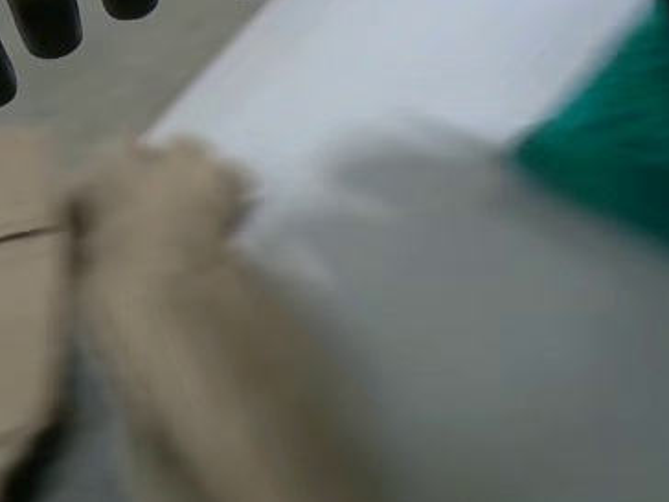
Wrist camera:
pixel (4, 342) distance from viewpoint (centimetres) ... 21
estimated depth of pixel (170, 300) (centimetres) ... 20
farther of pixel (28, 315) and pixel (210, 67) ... pixel (210, 67)
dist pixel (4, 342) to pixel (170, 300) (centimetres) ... 6
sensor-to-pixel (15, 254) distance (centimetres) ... 25
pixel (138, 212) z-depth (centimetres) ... 26
